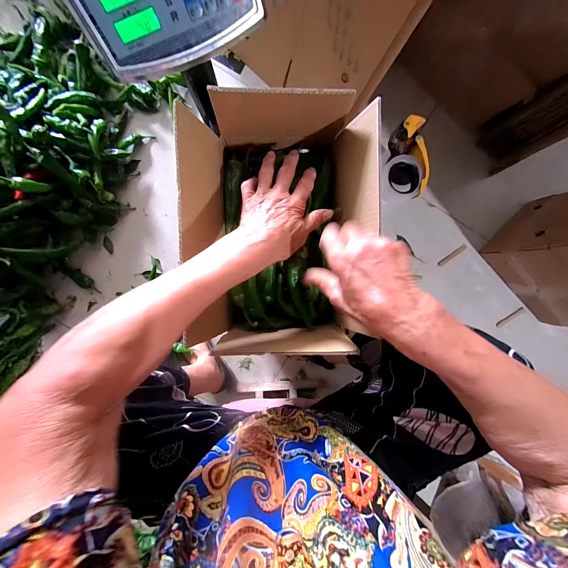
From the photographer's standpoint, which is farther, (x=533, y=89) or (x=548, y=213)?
(x=548, y=213)

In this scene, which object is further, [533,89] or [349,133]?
[533,89]

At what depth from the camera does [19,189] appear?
0.52 m

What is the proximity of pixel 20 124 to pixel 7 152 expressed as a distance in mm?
86

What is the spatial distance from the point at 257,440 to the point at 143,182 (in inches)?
26.18

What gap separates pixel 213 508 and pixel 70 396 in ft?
0.62

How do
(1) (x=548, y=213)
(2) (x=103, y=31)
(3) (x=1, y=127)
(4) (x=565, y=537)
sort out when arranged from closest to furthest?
(4) (x=565, y=537)
(2) (x=103, y=31)
(3) (x=1, y=127)
(1) (x=548, y=213)

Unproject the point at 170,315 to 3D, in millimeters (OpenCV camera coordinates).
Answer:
(-99, 28, 218)

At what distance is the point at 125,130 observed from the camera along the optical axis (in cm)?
65.0

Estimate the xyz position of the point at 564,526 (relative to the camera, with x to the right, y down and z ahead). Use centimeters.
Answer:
(21.1, 18.2, 18.8)

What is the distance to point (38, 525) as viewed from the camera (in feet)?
0.45

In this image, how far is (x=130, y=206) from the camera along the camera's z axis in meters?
0.66

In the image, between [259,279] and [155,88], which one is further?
[155,88]

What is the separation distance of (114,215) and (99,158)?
0.429 ft

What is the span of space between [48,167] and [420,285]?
987 millimetres

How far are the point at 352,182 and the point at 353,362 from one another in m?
0.36

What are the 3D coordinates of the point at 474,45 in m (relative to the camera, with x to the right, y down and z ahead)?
(0.507, -0.636, 0.663)

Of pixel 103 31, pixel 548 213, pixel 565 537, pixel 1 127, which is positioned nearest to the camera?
pixel 565 537

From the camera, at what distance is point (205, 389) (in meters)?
0.59

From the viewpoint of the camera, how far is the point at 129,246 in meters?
0.67

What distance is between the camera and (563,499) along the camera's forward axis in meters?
0.20

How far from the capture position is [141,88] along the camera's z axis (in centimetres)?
62.9

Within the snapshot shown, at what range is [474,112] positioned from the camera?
2.351ft
